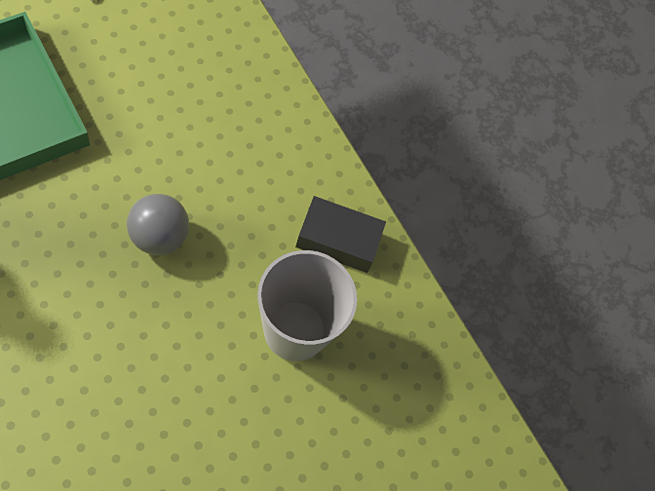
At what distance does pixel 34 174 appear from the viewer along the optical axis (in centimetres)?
85.2

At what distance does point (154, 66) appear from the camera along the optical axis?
3.014 feet

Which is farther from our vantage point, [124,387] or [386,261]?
[386,261]

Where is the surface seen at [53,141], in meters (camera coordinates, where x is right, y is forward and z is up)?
(-0.260, 0.841, 0.098)

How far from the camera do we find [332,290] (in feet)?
2.585

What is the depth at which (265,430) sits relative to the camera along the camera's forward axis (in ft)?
2.581

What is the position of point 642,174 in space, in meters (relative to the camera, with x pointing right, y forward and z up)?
(0.684, 1.961, 0.153)

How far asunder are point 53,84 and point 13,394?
0.315m

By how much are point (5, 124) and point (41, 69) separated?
0.233ft

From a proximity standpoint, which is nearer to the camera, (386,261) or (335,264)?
(335,264)

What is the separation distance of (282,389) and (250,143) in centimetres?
25.3

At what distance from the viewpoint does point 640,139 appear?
6.554ft

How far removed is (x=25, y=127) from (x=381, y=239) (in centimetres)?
36.4

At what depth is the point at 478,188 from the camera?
188.8 centimetres

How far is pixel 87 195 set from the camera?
33.50 inches

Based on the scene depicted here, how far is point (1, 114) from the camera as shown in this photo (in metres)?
0.869

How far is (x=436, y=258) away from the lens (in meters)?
1.809

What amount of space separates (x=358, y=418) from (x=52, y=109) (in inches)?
16.68

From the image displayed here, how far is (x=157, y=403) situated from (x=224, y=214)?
7.63 inches

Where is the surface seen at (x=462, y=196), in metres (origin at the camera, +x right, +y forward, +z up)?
(0.282, 1.876, 0.103)
